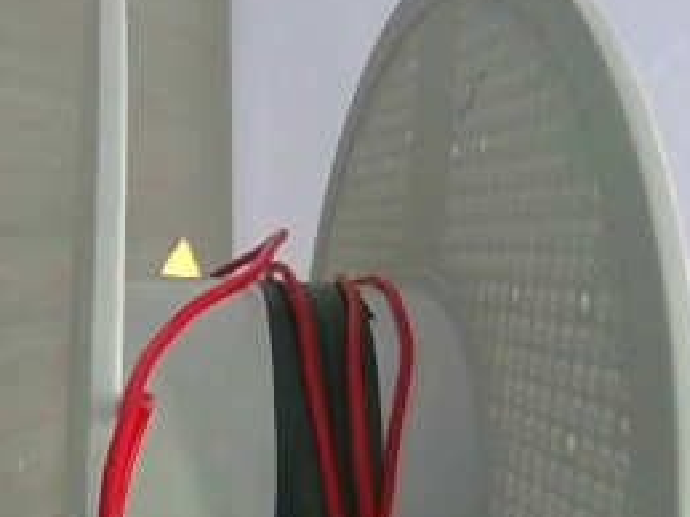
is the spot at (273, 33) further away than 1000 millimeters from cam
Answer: no
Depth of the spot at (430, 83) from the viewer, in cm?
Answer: Its depth is about 22.5 centimeters.
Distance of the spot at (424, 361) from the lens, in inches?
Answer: Approximately 8.1 inches.
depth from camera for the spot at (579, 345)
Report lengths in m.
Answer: Roughly 0.168 meters.
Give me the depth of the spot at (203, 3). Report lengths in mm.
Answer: Around 770 millimeters.
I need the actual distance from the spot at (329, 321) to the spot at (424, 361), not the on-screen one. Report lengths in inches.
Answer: My estimate is 0.9 inches.
